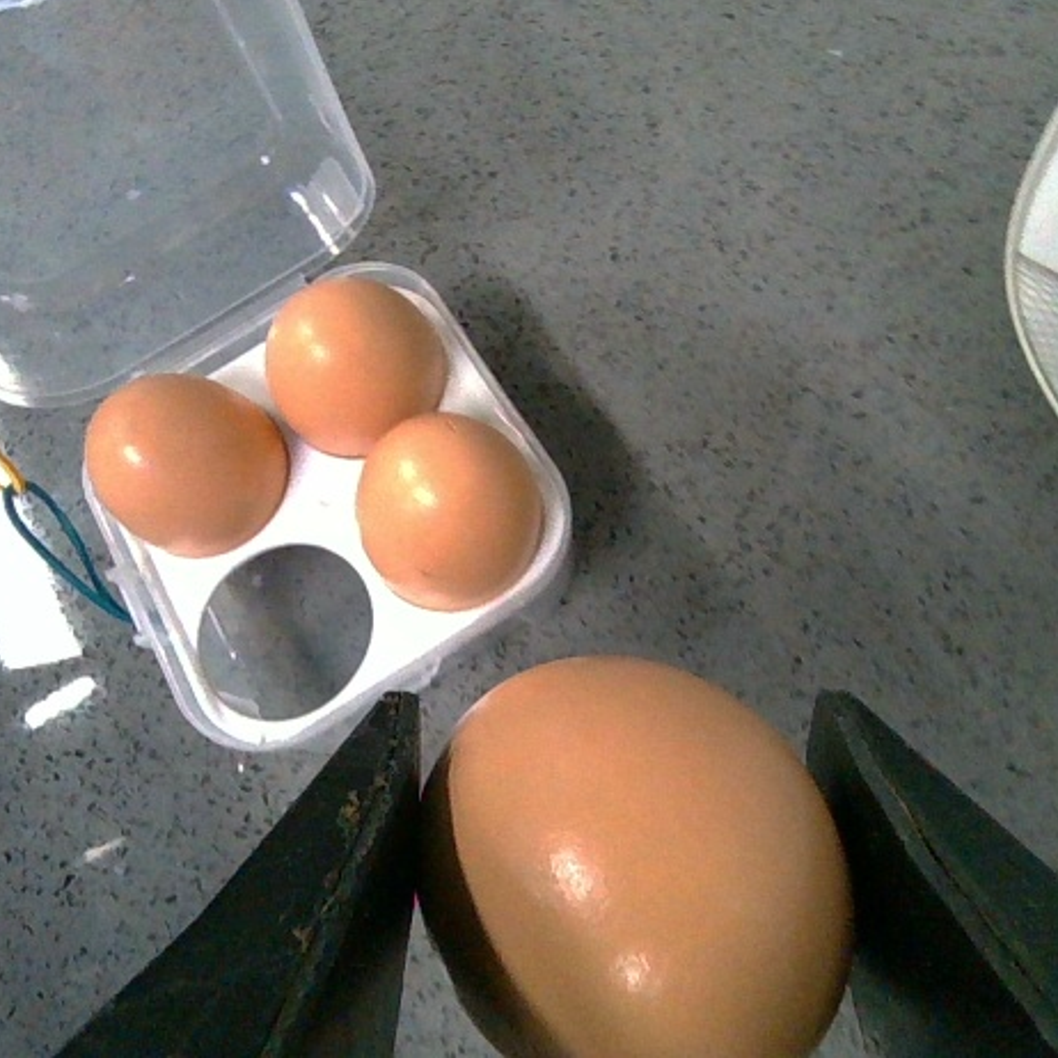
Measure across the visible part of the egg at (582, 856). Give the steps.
Real size: about 3.9 cm
Opposite edges: (422, 856), (843, 856)
Size in pixels = 843 - 422 = 421 px
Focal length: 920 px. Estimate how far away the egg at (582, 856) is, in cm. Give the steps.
Depth = focal length * real size / size in pixels = 920 * 3.9 / 421 = 8.5 cm
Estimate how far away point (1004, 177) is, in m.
0.26
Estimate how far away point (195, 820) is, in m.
0.23
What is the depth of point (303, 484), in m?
0.22
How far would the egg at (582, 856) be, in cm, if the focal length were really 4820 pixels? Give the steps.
Depth = focal length * real size / size in pixels = 4820 * 3.9 / 421 = 44.7 cm
